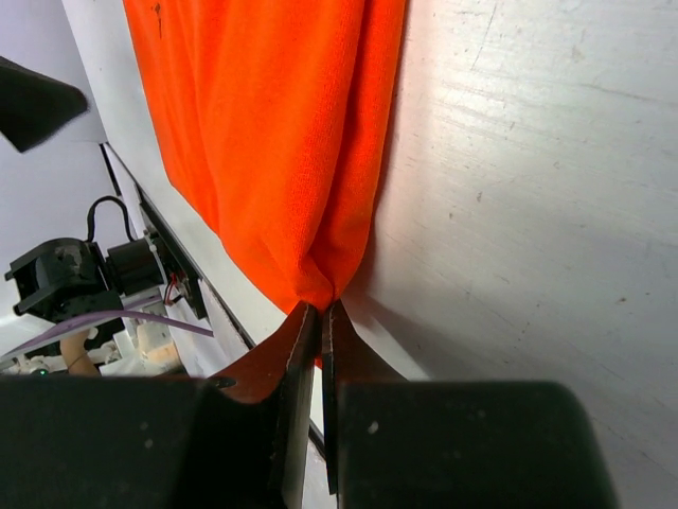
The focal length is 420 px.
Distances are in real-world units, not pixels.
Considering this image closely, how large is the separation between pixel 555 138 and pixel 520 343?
0.158 feet

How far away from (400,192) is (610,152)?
55 millimetres

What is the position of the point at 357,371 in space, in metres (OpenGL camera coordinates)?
(0.004, -0.022, -0.082)

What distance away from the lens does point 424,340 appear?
0.429ft

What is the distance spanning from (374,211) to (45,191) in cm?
74.9

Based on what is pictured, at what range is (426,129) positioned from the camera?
0.326 ft

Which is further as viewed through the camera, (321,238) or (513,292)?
(321,238)

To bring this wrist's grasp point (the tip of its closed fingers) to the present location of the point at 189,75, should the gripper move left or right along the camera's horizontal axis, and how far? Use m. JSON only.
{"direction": "left", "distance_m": 0.062}

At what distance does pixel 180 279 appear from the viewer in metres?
0.47

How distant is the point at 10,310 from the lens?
1.359ft

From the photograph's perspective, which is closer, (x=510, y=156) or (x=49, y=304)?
(x=510, y=156)

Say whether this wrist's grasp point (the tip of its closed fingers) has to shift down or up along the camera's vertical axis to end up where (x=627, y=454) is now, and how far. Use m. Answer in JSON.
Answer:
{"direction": "down", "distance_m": 0.023}

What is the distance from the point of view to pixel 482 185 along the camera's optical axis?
92mm

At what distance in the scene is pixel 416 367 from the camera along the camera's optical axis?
13.9 cm

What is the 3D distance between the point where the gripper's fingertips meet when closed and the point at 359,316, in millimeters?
19

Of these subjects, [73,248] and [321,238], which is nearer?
[321,238]

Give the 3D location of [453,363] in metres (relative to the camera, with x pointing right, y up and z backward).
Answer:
(0.034, -0.030, -0.122)

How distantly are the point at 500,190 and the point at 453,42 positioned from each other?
32 millimetres

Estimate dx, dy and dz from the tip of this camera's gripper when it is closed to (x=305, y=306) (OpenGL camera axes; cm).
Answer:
(-0.4, 0.2, 1.8)

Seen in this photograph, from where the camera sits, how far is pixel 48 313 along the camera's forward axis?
0.43m

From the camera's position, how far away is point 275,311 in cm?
24.5

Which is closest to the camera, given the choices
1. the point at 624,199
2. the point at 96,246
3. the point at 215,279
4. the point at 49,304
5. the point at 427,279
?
the point at 624,199

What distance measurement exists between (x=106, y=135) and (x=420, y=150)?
28.64 inches

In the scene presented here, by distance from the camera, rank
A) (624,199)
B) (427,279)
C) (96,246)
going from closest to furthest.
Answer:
(624,199)
(427,279)
(96,246)

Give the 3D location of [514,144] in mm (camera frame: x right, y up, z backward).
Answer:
(35, 23, -82)

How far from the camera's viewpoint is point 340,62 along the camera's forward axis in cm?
9.7

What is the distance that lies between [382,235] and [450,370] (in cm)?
4.6
